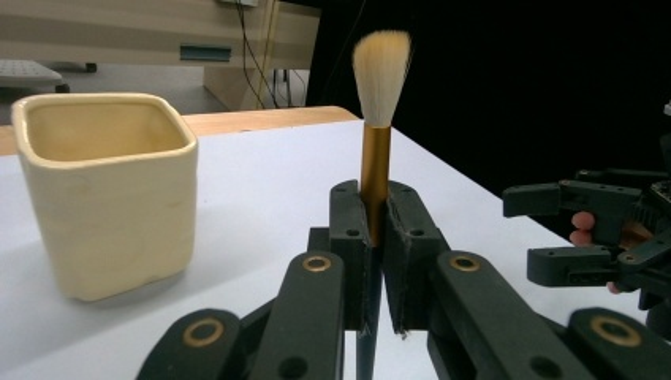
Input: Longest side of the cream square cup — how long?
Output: About 12.9 cm.
